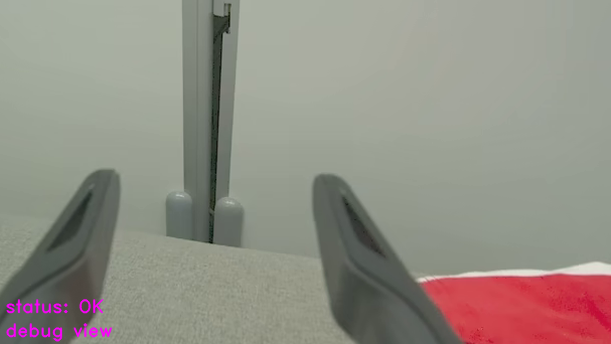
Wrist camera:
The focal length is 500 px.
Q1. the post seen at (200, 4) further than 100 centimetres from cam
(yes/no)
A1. No.

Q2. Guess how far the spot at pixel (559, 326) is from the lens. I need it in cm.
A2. Roughly 26.7 centimetres.

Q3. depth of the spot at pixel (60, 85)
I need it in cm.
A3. Roughly 61.3 centimetres.

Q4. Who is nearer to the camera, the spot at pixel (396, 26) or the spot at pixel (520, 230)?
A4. The spot at pixel (396, 26).

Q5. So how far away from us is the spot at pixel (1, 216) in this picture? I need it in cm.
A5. Roughly 41.0 centimetres.

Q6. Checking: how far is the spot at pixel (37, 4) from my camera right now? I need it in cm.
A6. Roughly 56.5 centimetres.

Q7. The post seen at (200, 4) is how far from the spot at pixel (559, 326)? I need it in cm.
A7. Roughly 47.3 centimetres.

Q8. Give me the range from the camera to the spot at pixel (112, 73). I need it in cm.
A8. Roughly 60.2 centimetres.

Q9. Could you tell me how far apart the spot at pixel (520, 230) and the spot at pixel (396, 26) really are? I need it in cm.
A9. Roughly 30.6 centimetres.

